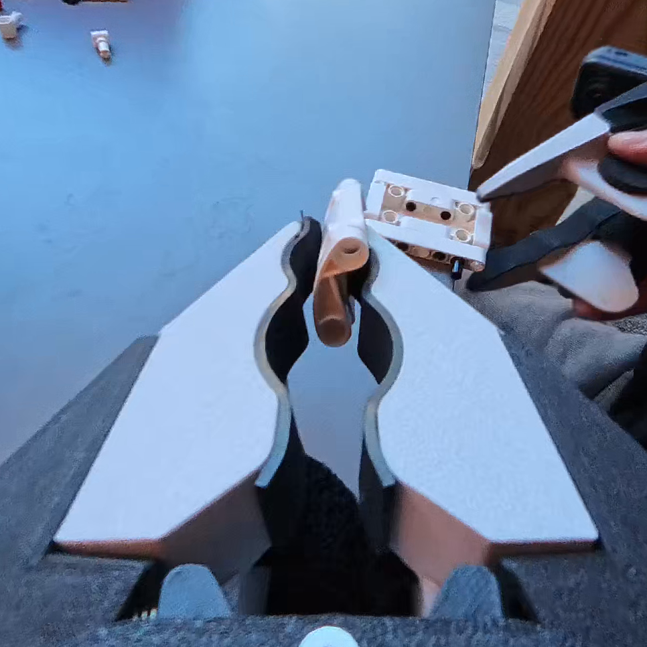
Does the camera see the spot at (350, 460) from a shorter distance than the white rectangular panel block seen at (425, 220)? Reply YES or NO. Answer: YES
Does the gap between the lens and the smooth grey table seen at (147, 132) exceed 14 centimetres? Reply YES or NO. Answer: YES
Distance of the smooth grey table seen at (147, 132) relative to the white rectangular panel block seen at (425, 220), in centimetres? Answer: 13.7 centimetres
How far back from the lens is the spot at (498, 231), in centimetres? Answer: 97.5 centimetres
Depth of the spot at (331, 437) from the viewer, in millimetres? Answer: 187 millimetres
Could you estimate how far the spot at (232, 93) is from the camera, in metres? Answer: 0.273 metres
